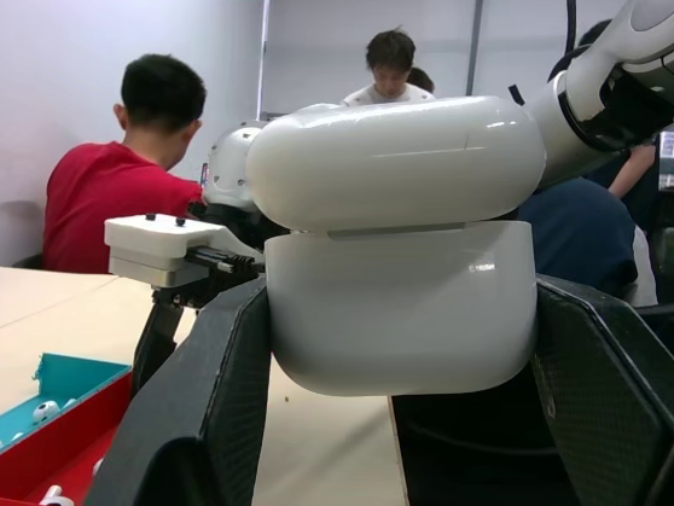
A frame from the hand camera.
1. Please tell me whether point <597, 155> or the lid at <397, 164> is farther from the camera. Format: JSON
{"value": "point <597, 155>"}
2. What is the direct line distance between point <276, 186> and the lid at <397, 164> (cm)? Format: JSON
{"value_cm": 2}
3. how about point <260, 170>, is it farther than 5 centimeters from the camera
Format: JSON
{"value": true}
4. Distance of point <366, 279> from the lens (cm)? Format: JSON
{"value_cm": 9}
